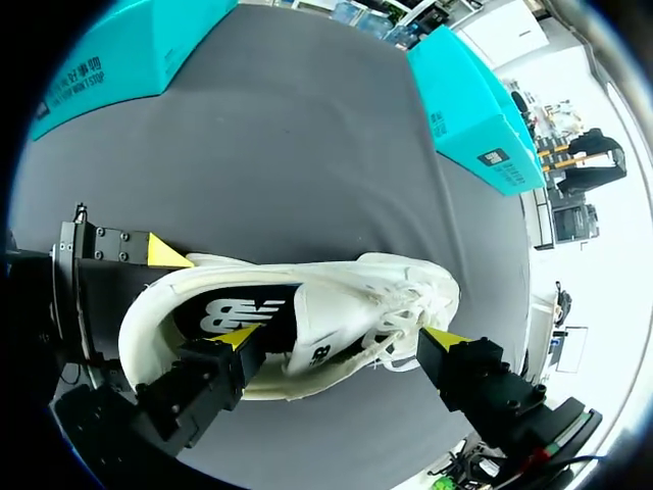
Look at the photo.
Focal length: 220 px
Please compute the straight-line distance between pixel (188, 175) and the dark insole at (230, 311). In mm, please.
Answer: 127
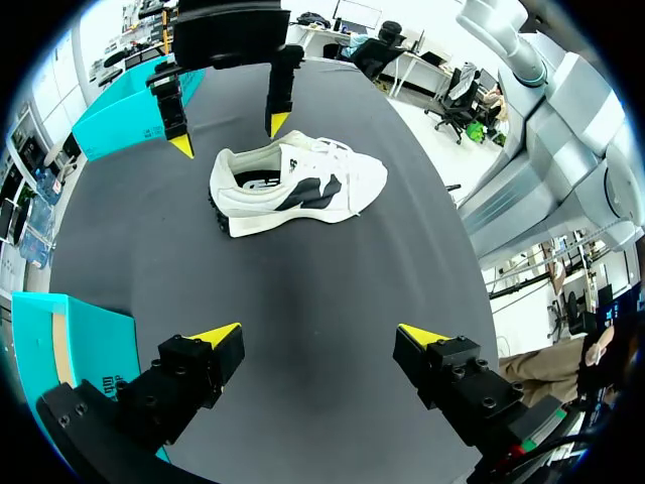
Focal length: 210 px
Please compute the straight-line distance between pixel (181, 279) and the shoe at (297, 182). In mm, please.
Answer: 210
